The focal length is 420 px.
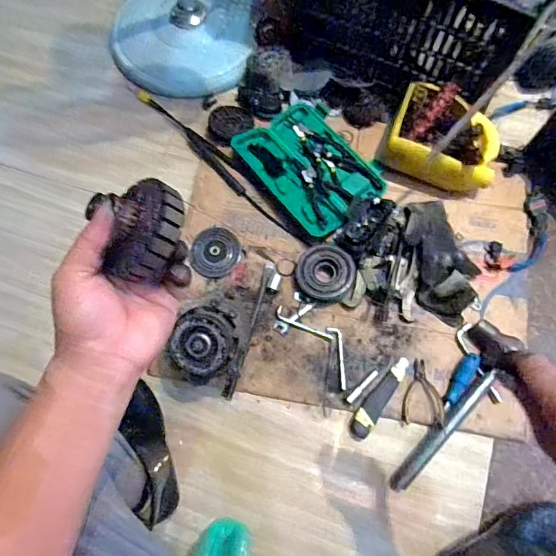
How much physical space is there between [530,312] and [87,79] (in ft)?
3.715

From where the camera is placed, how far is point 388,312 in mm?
810

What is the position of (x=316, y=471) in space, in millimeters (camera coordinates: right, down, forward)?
(69, 342, 743)

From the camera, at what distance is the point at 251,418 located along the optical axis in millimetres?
763

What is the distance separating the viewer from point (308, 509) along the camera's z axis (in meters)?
0.725

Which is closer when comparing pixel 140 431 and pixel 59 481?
pixel 59 481

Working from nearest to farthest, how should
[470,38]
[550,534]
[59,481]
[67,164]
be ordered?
[59,481], [550,534], [470,38], [67,164]

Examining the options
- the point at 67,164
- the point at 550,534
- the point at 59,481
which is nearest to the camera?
the point at 59,481

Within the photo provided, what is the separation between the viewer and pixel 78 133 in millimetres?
1025

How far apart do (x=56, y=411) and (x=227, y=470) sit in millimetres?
529

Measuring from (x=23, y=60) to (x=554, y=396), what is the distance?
4.119 ft

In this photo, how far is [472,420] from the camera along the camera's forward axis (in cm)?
76.0

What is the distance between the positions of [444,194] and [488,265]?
0.174 meters

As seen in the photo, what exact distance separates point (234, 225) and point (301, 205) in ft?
0.475

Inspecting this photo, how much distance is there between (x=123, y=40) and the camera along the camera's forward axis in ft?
3.496

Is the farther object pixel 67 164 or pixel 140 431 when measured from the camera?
pixel 67 164

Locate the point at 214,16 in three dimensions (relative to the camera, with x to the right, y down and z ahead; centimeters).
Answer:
(-15.7, -64.7, 105.4)

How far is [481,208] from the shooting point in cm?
90.3

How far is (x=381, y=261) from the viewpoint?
33.33 inches

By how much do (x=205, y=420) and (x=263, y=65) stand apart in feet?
2.529

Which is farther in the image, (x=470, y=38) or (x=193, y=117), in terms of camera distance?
(x=193, y=117)

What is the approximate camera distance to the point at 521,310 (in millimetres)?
816

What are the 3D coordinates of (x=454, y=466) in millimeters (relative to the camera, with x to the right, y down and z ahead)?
(309, 330, 737)
